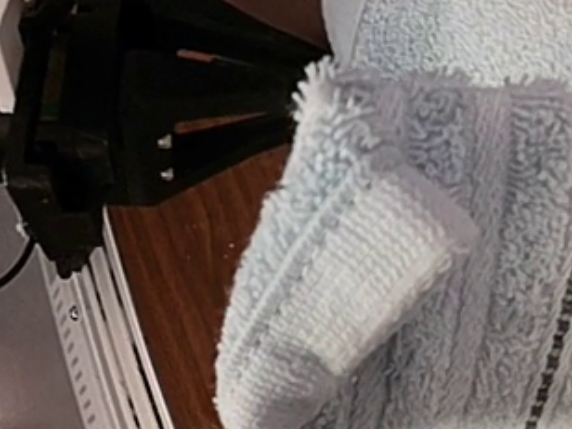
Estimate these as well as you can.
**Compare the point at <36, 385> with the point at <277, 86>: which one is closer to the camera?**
The point at <277, 86>.

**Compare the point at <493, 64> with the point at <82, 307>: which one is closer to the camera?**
The point at <493, 64>.

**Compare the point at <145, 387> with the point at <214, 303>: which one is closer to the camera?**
The point at <214, 303>.

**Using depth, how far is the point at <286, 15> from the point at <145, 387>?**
22.4 cm.

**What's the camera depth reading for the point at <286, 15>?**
23.7 cm.

